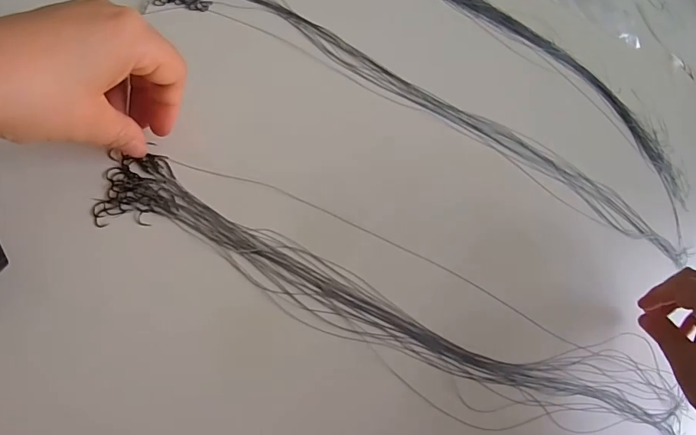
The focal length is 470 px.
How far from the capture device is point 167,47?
0.609ft

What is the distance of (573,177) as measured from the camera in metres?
0.330

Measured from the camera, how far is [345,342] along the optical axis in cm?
23.7

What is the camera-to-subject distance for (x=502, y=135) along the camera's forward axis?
1.018 ft

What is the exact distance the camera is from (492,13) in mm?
347

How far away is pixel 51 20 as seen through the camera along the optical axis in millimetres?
138

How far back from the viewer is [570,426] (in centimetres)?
27.6

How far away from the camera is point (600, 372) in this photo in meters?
0.300
